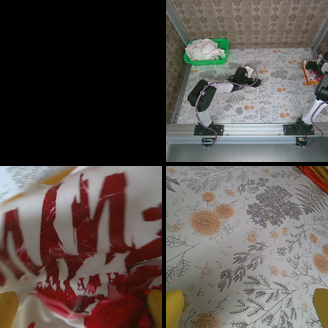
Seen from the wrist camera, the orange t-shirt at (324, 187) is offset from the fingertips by 225 millimeters right.
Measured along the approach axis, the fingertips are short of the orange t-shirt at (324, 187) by 350 millimeters.
